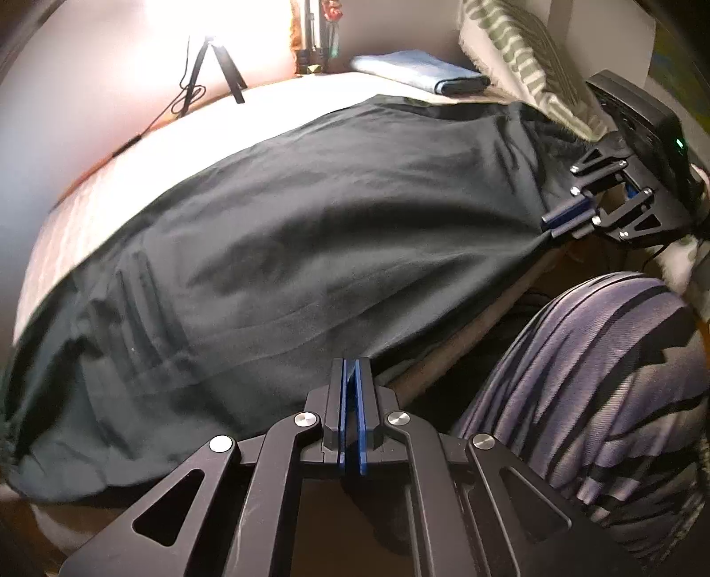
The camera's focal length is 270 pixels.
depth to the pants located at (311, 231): 16 centimeters.
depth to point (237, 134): 27 centimeters.
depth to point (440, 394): 14 centimeters.
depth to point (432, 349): 13 centimeters.
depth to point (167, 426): 10 centimeters.
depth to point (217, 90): 40 centimeters.
